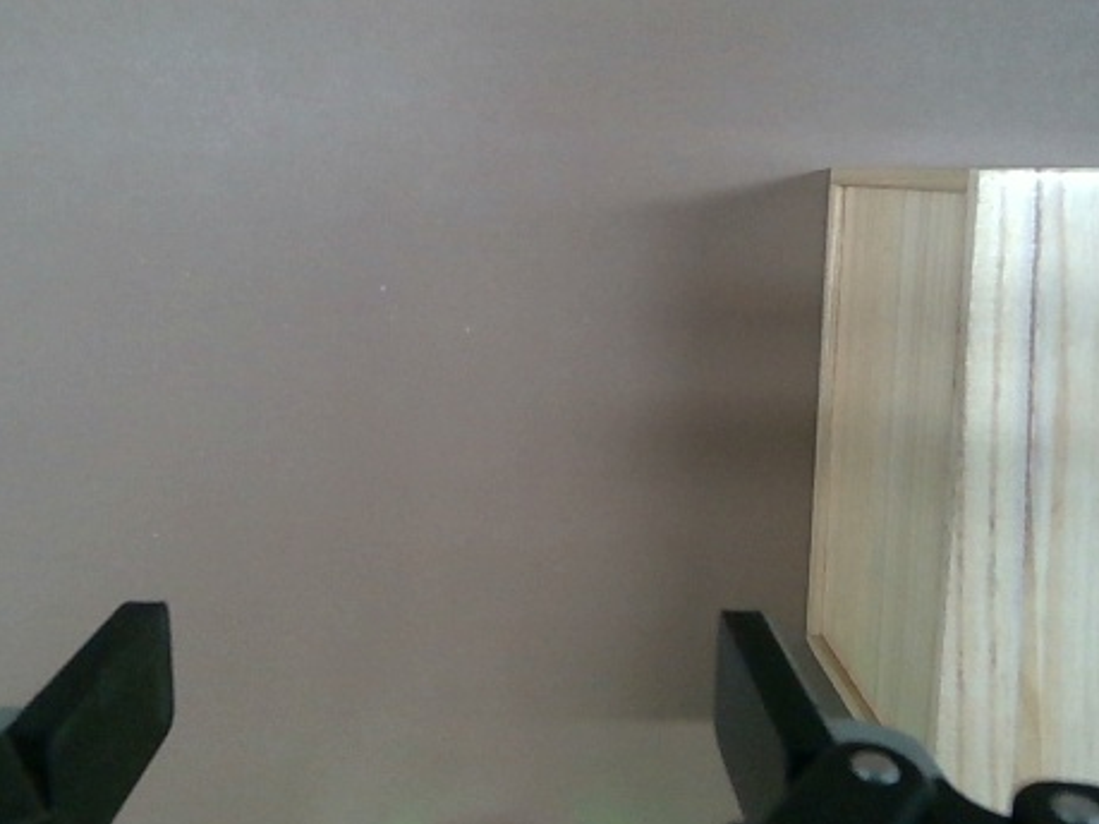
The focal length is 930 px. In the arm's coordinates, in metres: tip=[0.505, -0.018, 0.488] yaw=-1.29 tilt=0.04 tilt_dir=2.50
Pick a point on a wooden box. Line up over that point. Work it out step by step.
Wooden box: pixel (1035, 573)
Where the gripper would land: (509, 325)
Gap right in the picture ≈ 0.262 m
Gap up in the picture ≈ -0.102 m
Picture right, in the arm's axes = (cos(yaw), sin(yaw)) = (cos(-1.29), sin(-1.29)) = (0.277, -0.961)
Picture up, in the arm's axes = (-sin(yaw), cos(yaw)) = (0.961, 0.277)
Move = gap right × picture right + gap up × picture up = 0.262 × (0.277, -0.961) + (-0.102) × (0.961, 0.277) = (-0.025, -0.280) m
Target = tip + move = (0.505, -0.018) + (-0.025, -0.280) = (0.480, -0.298) m
Length of the move = √((-0.025)² + (-0.280)²) = 0.281 m
Already lined up (within 0.02 m)? 0.281 ≥ 0.02, so no
